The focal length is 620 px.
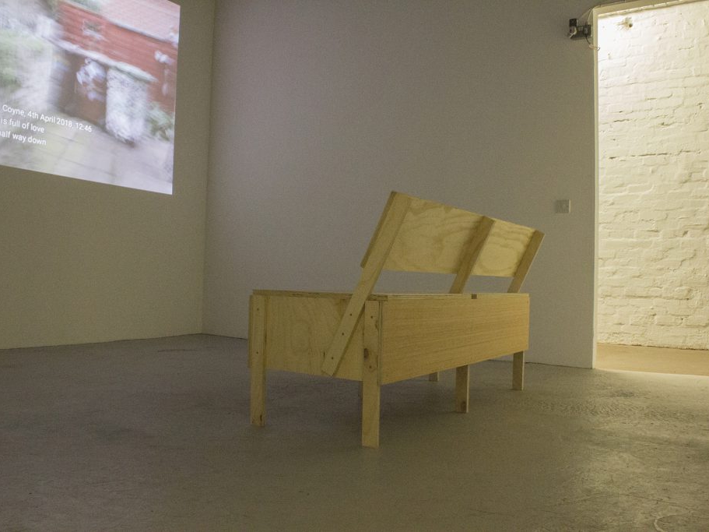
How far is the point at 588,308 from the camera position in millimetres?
4202

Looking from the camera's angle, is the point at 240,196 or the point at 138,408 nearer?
the point at 138,408

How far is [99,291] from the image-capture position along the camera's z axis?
4.97 m

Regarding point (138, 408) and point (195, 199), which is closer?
point (138, 408)

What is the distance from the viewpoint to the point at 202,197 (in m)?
5.99

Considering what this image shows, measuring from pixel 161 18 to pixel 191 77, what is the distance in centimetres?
57

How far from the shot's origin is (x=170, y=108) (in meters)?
5.65

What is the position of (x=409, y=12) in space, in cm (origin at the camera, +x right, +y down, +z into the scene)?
(45, -204, 499)

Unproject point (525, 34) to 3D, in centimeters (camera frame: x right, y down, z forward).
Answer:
(125, -169, 452)

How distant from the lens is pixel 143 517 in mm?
1311

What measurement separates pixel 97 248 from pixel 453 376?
3049mm

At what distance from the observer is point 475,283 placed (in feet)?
15.4

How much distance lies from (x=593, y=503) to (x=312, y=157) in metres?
4.33

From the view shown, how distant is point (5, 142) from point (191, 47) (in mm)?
2168

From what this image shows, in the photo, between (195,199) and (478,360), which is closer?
(478,360)

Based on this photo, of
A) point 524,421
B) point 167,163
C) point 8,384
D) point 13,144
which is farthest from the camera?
point 167,163

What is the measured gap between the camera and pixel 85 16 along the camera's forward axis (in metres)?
4.84

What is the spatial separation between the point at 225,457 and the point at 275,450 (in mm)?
161

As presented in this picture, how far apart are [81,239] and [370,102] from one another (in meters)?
2.55

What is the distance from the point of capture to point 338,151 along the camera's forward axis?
5.27m

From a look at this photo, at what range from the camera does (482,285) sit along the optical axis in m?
4.58

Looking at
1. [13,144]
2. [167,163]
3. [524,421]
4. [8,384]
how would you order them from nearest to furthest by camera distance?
[524,421], [8,384], [13,144], [167,163]

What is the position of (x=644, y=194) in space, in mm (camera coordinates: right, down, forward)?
(2699, -665, 5739)
